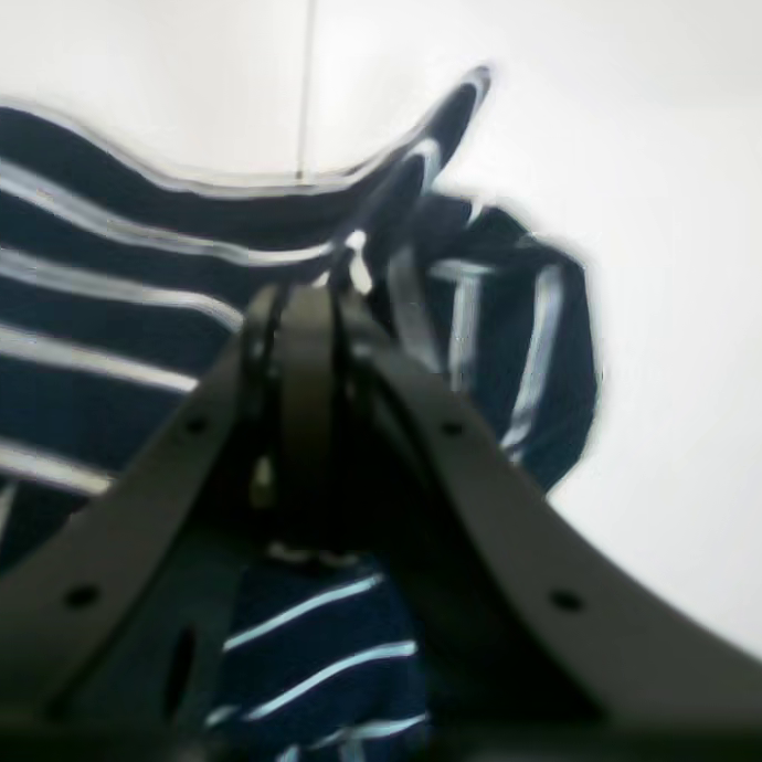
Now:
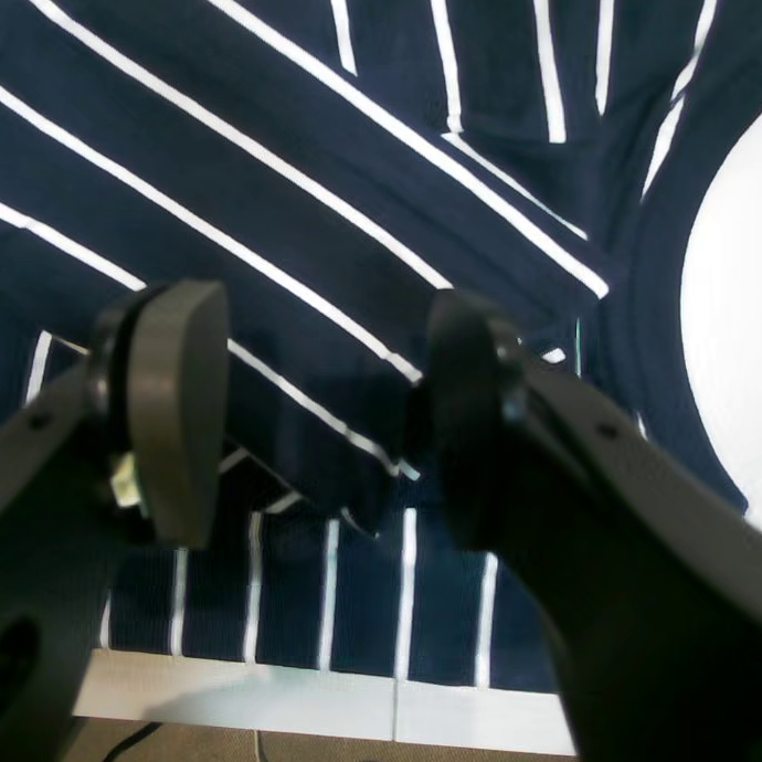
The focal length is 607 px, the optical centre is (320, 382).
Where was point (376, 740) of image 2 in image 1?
out of view
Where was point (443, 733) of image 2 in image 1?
out of view
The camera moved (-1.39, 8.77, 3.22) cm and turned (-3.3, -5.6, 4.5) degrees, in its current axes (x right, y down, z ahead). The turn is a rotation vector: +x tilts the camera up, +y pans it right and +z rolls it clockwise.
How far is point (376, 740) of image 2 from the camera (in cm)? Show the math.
In image 1: out of view, so can't triangulate
Depth ≈ 22.5 cm
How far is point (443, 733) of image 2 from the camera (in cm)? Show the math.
In image 1: out of view, so can't triangulate
Depth ≈ 22.3 cm
